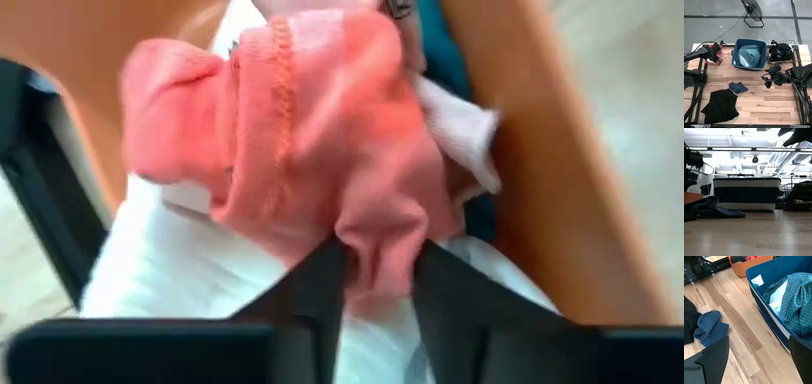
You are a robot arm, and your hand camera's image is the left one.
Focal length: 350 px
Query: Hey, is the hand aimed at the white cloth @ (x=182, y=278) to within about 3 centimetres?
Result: No.
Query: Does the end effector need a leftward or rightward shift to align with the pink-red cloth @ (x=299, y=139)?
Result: Left.
